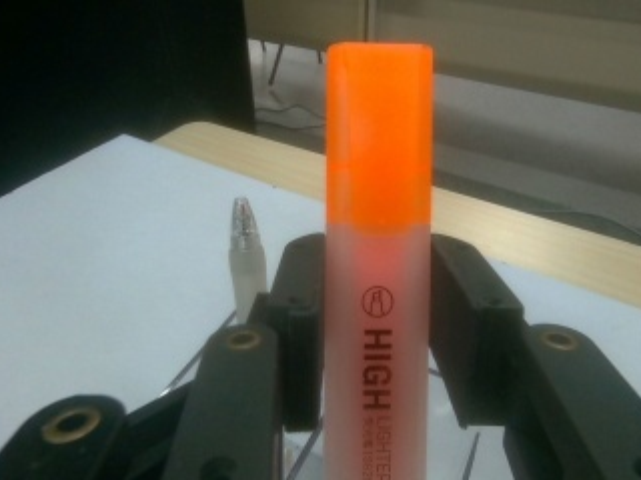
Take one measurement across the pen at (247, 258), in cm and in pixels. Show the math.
True span ~ 1.1 cm
Endpoints: (229, 261), (262, 257)
Apparent span = sqrt((262 - 229)**2 + (261 - 257)**2) = 33 px
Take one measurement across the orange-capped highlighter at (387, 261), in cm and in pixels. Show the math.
True span ~ 1.9 cm
Endpoints: (327, 261), (427, 262)
Apparent span = sqrt((427 - 327)**2 + (262 - 261)**2) = 100 px
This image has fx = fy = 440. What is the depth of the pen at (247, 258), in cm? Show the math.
Depth = focal length * true span / apparent span = 440 * 1.1 / 33 = 14.7 cm
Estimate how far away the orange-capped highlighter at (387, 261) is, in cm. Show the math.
Depth = focal length * true span / apparent span = 440 * 1.9 / 100 = 8.4 cm
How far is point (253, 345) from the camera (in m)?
0.066
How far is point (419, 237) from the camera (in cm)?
8.0
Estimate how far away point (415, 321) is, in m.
0.081
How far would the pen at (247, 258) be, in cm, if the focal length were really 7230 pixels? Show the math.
Depth = focal length * true span / apparent span = 7230 * 1.1 / 33 = 241.0 cm
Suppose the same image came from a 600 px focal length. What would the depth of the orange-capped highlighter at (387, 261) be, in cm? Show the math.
Depth = focal length * true span / apparent span = 600 * 1.9 / 100 = 11.4 cm
